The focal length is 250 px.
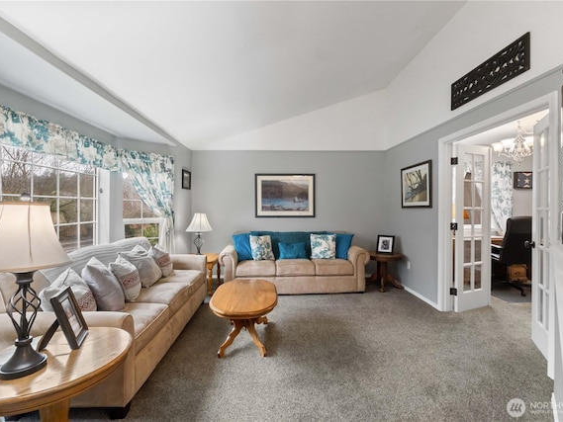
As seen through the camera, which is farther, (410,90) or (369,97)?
(369,97)

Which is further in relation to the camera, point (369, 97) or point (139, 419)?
point (369, 97)

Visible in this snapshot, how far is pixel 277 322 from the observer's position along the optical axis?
265 cm

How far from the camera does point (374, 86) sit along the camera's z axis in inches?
157

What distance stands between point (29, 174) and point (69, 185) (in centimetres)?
48

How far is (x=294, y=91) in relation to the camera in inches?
129

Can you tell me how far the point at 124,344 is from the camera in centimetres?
128

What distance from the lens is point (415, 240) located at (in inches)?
136

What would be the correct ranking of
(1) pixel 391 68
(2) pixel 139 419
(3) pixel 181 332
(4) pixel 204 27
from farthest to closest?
(1) pixel 391 68, (3) pixel 181 332, (4) pixel 204 27, (2) pixel 139 419

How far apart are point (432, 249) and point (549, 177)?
4.83 feet

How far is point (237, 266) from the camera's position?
11.8 ft

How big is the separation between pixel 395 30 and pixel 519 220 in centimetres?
310

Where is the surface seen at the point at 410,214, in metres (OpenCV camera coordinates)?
(1.86, 0.06, 3.58)

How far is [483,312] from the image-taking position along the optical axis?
113 inches

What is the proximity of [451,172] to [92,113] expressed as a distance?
12.9ft

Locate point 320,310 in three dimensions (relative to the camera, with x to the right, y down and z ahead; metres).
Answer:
(0.46, 1.20, 2.97)

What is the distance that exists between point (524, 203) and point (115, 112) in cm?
675

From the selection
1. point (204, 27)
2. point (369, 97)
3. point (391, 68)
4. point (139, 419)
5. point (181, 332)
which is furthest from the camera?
point (369, 97)

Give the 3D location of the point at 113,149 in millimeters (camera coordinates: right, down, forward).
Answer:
(-2039, -743, 2989)

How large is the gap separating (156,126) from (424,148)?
11.4ft

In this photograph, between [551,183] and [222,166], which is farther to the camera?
[222,166]

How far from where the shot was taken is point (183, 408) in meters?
1.53

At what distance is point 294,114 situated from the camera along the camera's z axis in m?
4.18
